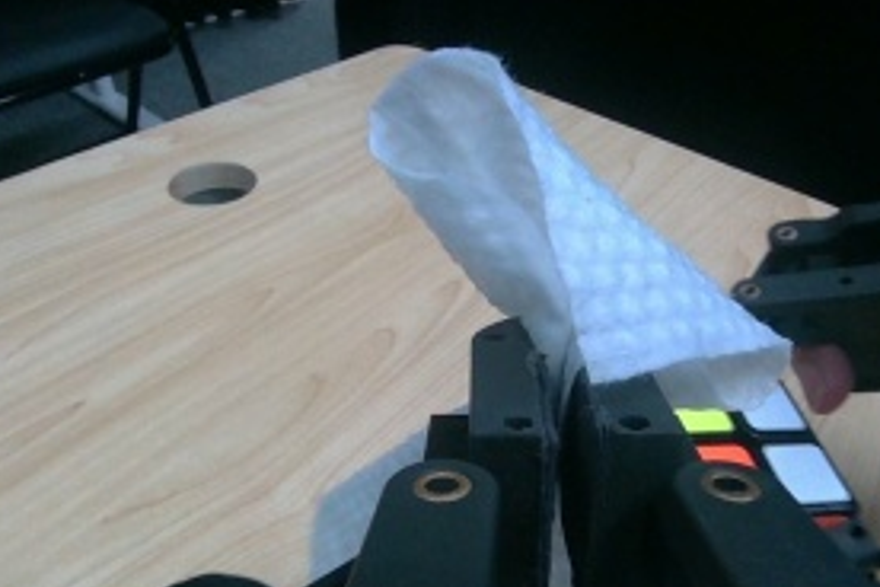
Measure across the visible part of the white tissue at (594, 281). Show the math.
Actual size ≈ 6.8 cm
Opposite edges: (393, 85), (722, 407)
Size in pixels = √((722 - 393)² + (407 - 85)²) = 460 px
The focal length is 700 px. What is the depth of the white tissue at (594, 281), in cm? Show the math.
Depth = focal length · actual size / size in pixels = 700 · 6.8 / 460 = 10.3 cm
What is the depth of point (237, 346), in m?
0.307
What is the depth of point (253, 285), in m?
0.338
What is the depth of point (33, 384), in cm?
28.3
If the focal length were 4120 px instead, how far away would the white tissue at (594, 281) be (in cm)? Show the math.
Depth = focal length · actual size / size in pixels = 4120 · 6.8 / 460 = 60.9 cm
